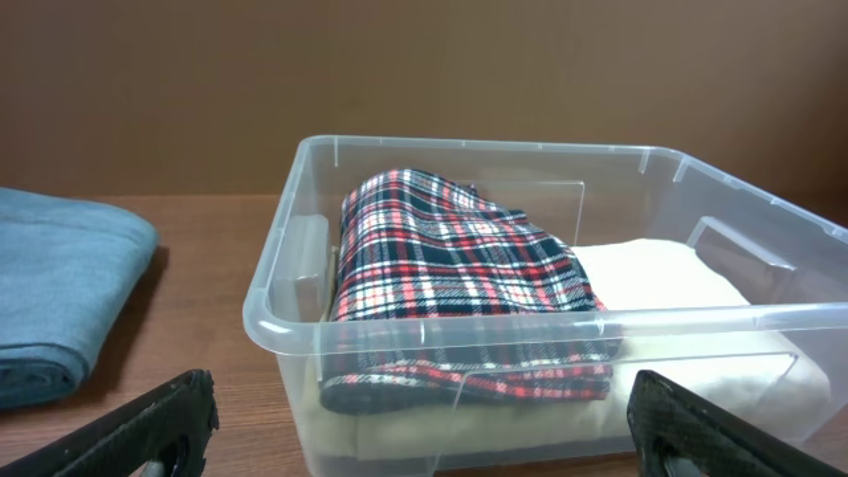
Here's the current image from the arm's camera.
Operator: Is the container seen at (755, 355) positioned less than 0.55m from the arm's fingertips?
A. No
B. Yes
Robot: B
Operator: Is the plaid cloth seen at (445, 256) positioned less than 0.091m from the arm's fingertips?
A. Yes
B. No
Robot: B
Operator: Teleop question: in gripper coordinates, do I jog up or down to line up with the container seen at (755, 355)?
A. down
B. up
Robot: A
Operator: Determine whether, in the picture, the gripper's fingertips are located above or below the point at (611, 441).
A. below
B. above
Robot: B
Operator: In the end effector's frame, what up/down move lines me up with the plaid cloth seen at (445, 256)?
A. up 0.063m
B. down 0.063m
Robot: B
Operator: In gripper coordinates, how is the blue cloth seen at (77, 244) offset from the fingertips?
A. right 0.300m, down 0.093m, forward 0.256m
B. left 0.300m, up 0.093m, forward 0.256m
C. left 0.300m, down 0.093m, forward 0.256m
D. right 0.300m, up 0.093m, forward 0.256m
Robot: C
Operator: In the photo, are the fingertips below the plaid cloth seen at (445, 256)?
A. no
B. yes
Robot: B
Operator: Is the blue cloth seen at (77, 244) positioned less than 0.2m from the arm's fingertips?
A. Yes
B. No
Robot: B
